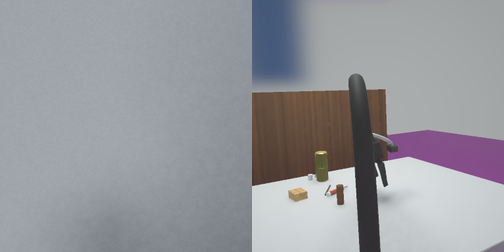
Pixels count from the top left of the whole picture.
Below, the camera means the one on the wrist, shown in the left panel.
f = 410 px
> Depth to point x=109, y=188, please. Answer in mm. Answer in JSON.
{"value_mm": 166}
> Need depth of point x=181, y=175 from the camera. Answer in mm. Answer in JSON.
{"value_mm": 160}
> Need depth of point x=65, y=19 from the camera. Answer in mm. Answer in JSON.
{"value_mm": 171}
